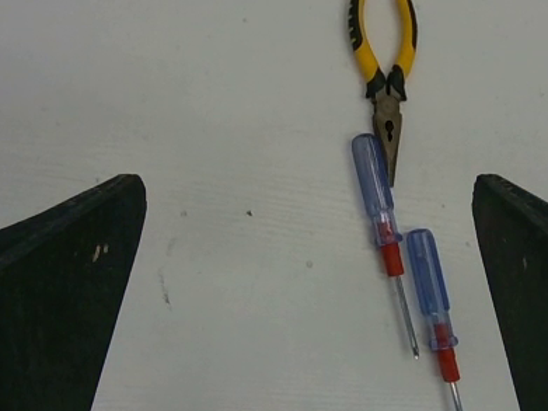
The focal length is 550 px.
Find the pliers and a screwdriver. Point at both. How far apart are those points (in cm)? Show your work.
Pliers: pixel (386, 90), depth: about 41.6 cm
Screwdriver: pixel (367, 146), depth: about 39.6 cm
Offset in the image plane: about 4.4 cm
Depth offset = 41.6 - 39.6 = 2.0 cm
Total distance = sqrt(offset in the image plane^2 + depth offset^2) = sqrt(4.4^2 + 2.0^2) = 4.8 cm
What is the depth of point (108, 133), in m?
0.371
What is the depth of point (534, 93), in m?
0.457
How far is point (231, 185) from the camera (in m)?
0.379
